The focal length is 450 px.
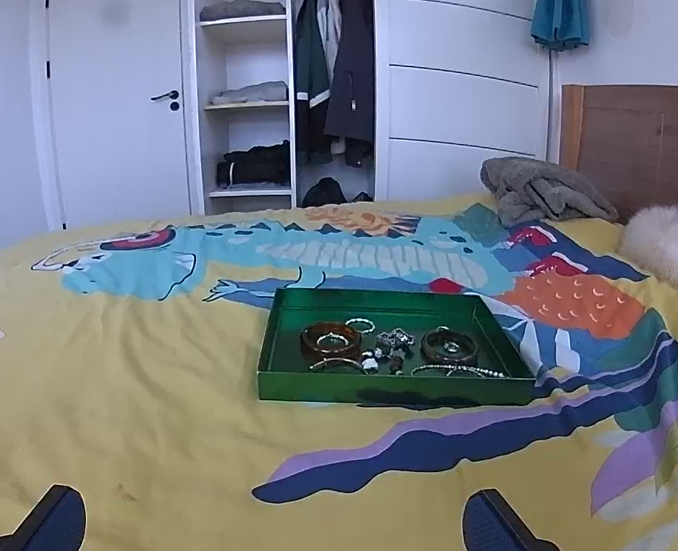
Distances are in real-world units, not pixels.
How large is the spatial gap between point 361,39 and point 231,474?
5.633ft

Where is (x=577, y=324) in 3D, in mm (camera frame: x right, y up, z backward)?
(356, -56, -594)

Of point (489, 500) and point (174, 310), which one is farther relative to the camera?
point (174, 310)

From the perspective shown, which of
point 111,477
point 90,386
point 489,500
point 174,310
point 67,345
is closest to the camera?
point 489,500

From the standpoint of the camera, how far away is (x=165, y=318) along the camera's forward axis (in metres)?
0.59

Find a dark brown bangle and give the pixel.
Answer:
(449, 345)

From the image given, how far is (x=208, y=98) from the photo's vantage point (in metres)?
1.78

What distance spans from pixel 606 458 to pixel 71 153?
272.3 cm

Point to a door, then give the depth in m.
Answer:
(116, 74), 2.065 m

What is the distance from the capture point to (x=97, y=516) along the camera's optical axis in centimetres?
27.0

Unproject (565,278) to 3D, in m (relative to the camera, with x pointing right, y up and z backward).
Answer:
(0.404, 0.011, -0.724)

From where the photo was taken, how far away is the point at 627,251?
2.247ft

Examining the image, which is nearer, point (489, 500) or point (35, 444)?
point (489, 500)

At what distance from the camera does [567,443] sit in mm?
384

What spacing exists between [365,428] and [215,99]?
1761 mm

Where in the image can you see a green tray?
(293, 387)

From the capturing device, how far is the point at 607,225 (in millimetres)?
897

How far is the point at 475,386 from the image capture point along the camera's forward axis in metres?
0.45

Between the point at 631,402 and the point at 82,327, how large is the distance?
28.87 inches

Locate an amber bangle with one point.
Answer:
(331, 340)

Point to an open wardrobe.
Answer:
(285,45)

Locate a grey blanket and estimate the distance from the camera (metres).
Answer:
(542, 190), 0.978 metres

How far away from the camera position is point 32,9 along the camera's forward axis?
1849 mm
